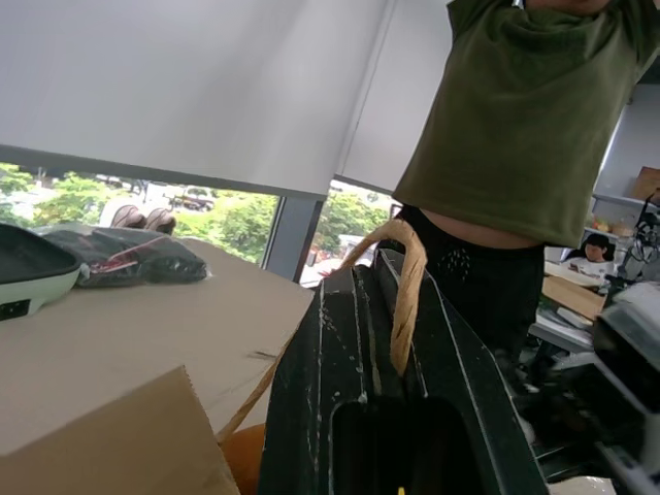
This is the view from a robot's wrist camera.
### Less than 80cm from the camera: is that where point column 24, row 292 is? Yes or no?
yes

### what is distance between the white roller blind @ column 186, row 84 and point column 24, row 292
57.8cm

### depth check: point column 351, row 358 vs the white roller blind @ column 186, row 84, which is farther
the white roller blind @ column 186, row 84

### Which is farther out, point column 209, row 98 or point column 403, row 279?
point column 209, row 98

